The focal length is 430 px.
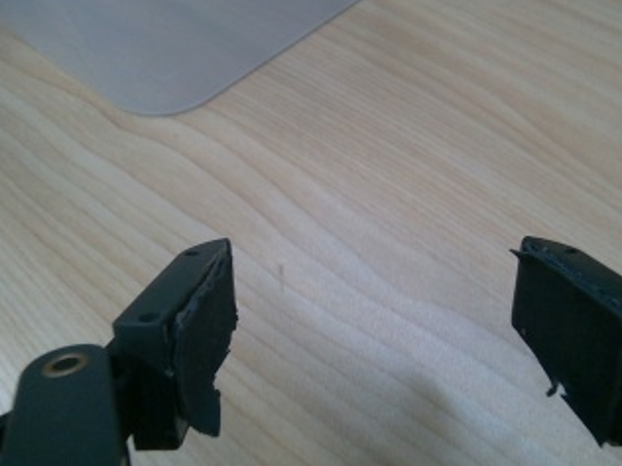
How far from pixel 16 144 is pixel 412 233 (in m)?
0.157

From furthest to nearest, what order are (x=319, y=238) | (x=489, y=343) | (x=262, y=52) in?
1. (x=262, y=52)
2. (x=319, y=238)
3. (x=489, y=343)

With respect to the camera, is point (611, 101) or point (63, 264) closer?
point (63, 264)

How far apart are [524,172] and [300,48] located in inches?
4.78

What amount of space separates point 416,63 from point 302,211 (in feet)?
0.346

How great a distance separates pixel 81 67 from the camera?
7.82 inches

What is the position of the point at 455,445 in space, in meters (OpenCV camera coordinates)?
(0.040, 0.059, 0.116)

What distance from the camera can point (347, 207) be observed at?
16.0cm

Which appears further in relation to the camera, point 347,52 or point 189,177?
point 347,52

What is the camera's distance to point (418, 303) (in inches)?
5.47

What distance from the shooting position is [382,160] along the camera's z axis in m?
0.173

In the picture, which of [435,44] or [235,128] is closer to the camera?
[235,128]

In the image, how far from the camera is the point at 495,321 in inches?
5.34

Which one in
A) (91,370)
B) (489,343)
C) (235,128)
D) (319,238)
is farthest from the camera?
(235,128)

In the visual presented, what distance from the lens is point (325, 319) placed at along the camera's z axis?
0.136 meters

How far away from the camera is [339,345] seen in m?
0.131

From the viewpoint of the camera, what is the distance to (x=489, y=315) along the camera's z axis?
0.137m

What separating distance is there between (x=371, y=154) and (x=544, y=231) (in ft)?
0.239

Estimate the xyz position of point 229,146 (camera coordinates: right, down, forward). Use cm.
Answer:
(-3.3, -3.5, 17.6)

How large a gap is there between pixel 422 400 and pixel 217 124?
132 millimetres

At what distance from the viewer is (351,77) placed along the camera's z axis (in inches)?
7.89

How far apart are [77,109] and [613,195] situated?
0.735 feet

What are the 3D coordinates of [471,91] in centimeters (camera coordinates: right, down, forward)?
(7.6, -6.7, 19.7)
